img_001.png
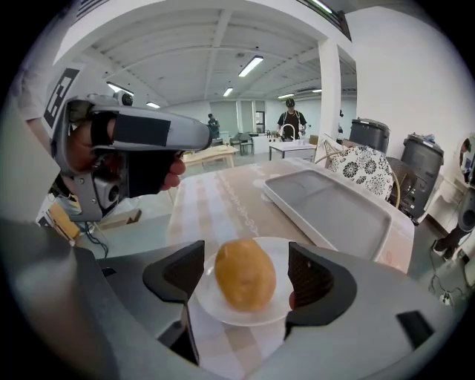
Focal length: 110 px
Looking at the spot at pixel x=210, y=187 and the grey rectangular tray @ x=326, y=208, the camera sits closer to the grey rectangular tray @ x=326, y=208.
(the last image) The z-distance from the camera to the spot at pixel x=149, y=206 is 182.4 cm.
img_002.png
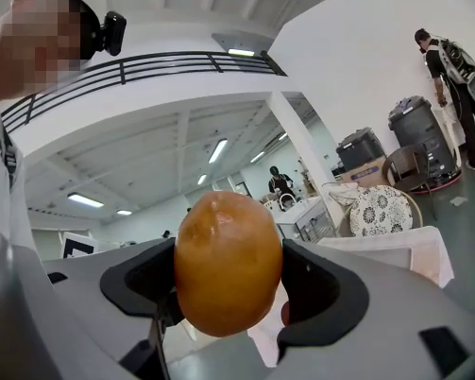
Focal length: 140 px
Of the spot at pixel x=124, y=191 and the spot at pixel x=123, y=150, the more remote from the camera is the spot at pixel x=124, y=191.
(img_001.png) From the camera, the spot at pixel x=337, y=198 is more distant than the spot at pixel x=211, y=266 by 10.7 cm.
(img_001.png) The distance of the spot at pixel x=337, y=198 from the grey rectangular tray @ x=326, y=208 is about 6.8 cm.
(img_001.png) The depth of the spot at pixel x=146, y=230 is 134.3 cm.
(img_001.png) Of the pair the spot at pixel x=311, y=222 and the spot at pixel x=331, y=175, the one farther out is the spot at pixel x=331, y=175.
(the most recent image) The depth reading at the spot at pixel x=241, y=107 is 248.0 cm.
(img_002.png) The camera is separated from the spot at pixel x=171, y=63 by 153.0 cm.
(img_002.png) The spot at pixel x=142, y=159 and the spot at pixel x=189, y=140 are 99.5 cm apart.
